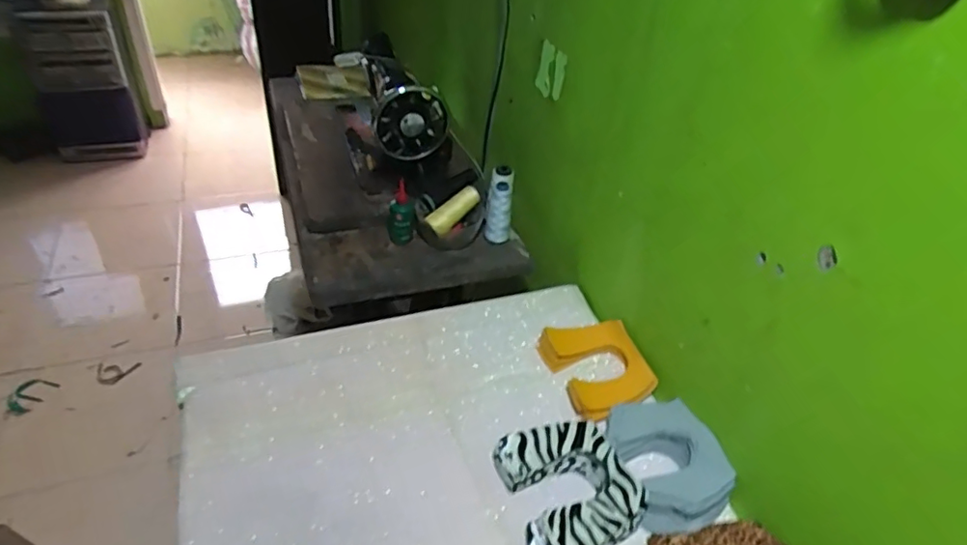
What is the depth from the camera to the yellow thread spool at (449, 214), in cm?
105.2
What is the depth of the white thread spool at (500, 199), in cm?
106.0
